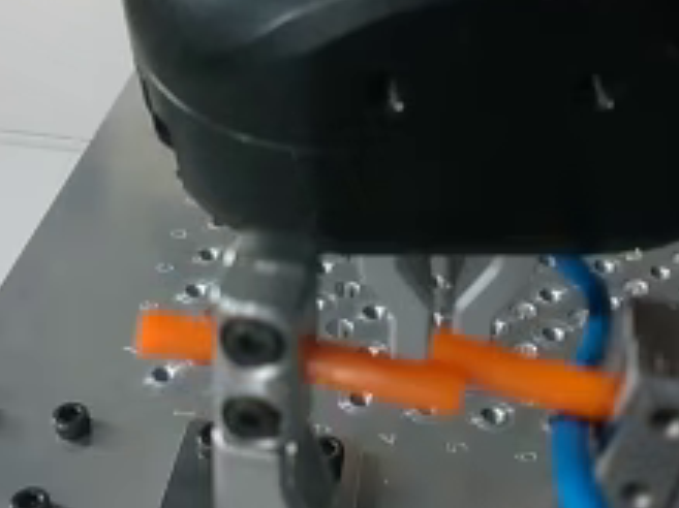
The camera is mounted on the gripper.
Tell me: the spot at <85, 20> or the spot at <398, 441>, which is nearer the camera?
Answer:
spot at <398, 441>
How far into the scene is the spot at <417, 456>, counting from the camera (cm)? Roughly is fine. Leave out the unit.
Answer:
26
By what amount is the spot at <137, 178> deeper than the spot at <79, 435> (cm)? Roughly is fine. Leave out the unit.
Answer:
11
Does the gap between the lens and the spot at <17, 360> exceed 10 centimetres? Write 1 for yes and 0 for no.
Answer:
1
